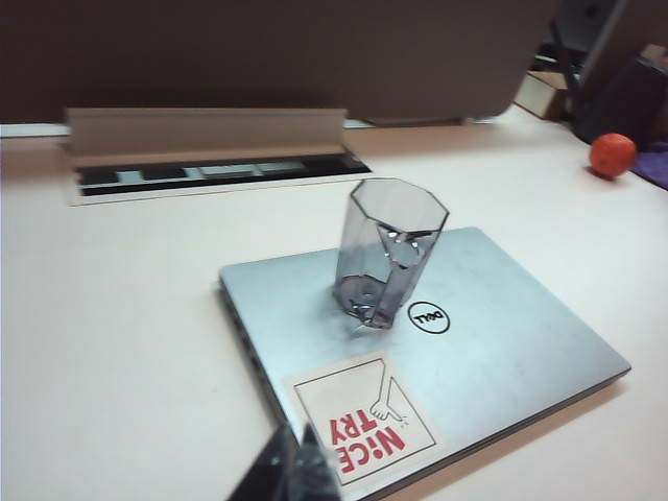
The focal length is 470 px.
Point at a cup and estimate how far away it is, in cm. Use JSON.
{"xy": [388, 252], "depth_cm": 35.1}
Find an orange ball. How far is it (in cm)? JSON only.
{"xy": [612, 154], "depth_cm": 84.3}
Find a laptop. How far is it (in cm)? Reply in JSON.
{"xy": [500, 343], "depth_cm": 42.6}
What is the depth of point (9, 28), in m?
0.48
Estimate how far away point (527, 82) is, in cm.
111.8
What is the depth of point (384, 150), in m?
0.76
